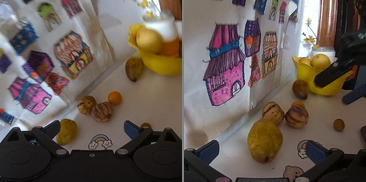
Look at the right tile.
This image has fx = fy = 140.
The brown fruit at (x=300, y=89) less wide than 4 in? Yes
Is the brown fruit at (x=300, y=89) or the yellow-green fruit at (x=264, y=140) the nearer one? The yellow-green fruit is closer to the camera.
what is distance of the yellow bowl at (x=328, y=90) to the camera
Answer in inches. Looks like 15.4 in.
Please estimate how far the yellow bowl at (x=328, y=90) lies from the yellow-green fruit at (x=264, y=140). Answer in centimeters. ~31.5 cm
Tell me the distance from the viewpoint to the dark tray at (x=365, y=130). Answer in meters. About 0.261 m from the camera.
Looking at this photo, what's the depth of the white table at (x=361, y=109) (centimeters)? I'd estimate 36.7 cm.
